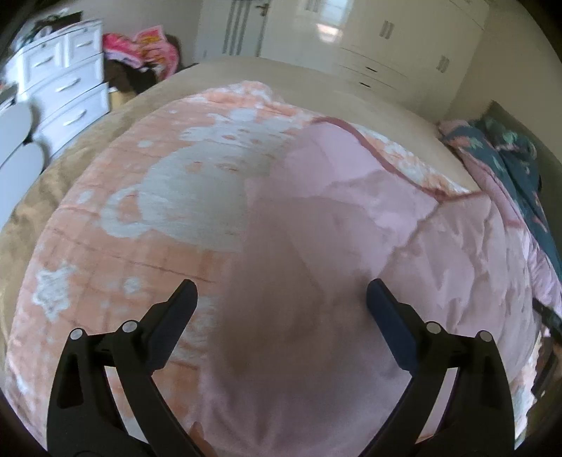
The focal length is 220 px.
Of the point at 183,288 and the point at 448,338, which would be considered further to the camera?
the point at 183,288

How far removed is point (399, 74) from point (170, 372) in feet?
9.123

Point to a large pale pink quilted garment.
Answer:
(351, 229)

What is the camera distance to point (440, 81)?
1.596m

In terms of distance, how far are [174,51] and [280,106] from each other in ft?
5.447

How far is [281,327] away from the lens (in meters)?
0.121

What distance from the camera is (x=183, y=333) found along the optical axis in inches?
5.94

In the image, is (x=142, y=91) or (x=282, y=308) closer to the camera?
(x=282, y=308)

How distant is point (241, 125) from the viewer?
374 mm

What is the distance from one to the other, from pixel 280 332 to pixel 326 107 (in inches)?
25.84

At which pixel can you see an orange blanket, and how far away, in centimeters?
[169,183], 24.4 centimeters

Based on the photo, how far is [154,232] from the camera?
0.199 m

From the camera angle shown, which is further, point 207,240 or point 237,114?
point 237,114

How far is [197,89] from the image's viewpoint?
487 mm

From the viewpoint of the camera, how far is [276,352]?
114 millimetres

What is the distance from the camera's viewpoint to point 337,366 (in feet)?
0.344

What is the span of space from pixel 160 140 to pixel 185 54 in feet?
9.349

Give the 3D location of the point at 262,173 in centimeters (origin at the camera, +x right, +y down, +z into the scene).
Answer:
(-2.7, -7.1, 30.1)

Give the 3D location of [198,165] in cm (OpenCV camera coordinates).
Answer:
(-11.3, -8.1, 27.7)
